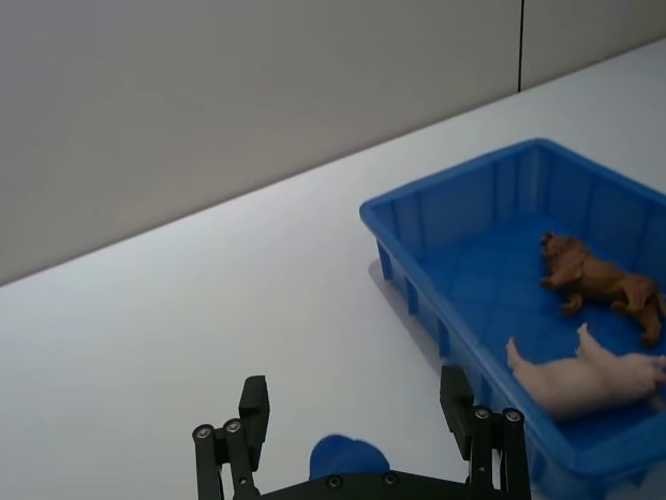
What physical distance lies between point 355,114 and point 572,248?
13.43 inches

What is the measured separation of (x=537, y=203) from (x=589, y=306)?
11.8 cm

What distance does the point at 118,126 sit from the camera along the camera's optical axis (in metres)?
0.47

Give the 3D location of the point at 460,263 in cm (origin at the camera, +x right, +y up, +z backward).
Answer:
(11.0, -1.2, -36.7)

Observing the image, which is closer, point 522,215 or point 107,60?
point 522,215

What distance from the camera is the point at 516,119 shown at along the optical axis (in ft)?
1.80

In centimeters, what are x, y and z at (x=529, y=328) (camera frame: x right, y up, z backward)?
(14.1, -5.7, -30.4)

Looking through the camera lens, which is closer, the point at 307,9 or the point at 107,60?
the point at 107,60

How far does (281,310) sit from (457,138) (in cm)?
32.8

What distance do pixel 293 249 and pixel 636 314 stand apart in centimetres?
29.7

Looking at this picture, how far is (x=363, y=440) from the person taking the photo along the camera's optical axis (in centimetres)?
27.6

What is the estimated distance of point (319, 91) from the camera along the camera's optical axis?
52.7 centimetres

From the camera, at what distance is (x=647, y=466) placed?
0.17 m

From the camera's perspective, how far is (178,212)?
0.55 m

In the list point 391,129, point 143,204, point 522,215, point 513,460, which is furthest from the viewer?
point 391,129

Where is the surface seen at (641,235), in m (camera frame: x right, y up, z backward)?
(0.218, 0.010, -0.296)

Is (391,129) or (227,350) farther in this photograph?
(391,129)

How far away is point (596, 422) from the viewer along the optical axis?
245mm

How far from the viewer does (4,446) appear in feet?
1.08

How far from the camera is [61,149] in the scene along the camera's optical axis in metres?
0.46

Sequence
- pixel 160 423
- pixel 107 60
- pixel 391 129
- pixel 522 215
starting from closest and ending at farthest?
1. pixel 160 423
2. pixel 522 215
3. pixel 107 60
4. pixel 391 129

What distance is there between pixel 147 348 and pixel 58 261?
24.3 cm

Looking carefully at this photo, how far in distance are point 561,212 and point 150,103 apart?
1.437ft
